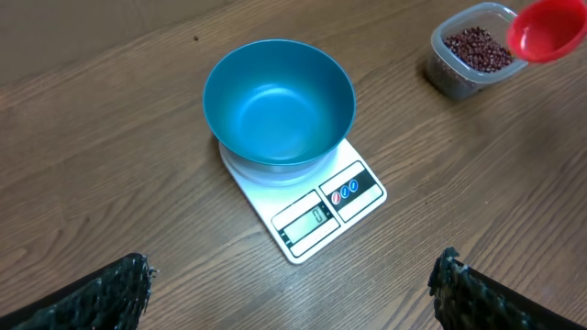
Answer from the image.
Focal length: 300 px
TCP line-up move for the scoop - right by 26.6 centimetres, then up by 6.3 centimetres
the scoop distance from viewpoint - 31.1 centimetres
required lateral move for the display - right
